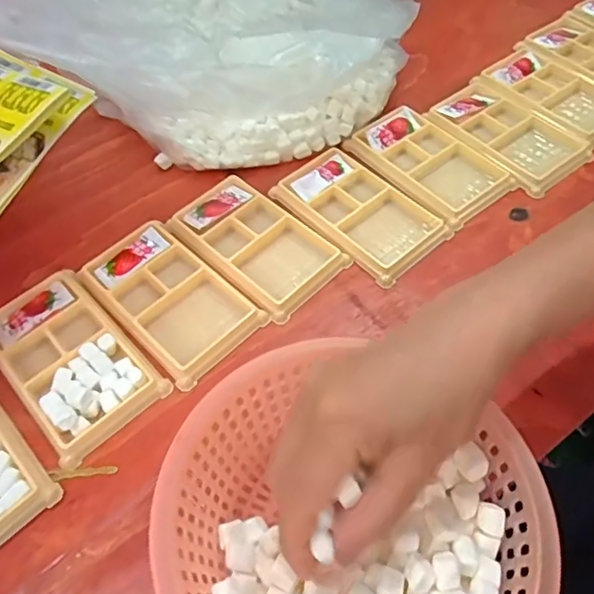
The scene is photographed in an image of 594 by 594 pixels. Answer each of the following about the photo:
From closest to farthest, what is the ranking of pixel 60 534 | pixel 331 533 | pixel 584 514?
pixel 331 533
pixel 60 534
pixel 584 514

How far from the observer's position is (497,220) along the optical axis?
0.426 m

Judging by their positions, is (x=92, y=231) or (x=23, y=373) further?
(x=92, y=231)

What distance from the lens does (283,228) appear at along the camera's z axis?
1.384 ft

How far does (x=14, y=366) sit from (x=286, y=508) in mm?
237

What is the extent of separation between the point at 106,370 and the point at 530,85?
0.465m

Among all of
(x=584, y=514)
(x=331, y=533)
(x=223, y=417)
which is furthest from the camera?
(x=584, y=514)

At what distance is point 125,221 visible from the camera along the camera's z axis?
0.441 meters

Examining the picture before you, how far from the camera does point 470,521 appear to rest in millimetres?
251

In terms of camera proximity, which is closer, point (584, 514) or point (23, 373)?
point (23, 373)

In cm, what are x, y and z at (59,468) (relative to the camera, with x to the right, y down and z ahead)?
(-14.8, 10.6, 32.5)

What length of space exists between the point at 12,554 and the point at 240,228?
0.264 m

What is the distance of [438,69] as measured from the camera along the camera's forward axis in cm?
54.6

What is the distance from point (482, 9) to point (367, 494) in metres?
0.598

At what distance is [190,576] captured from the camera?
23.3 centimetres

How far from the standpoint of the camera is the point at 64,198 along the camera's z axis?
457 mm

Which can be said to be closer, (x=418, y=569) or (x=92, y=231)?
(x=418, y=569)

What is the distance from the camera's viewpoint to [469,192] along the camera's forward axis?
0.448 meters

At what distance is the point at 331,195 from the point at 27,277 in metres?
0.251

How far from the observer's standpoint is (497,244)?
41.7cm

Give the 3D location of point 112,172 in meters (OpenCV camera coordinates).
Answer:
(-0.166, -0.112, 0.470)

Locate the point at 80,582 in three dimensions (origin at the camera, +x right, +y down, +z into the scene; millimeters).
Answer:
(-119, 157, 287)

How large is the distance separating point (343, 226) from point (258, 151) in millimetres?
107
